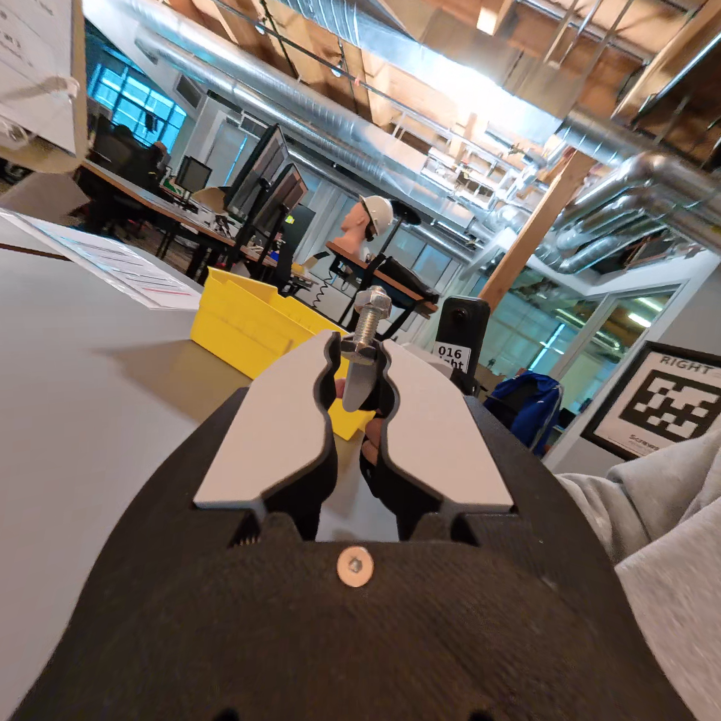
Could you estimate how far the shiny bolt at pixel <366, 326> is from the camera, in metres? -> The depth is 0.14 m.
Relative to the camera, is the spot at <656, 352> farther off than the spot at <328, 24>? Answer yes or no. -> No
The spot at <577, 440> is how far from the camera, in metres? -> I'd estimate 2.60 m.
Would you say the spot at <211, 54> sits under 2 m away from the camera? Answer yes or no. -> No
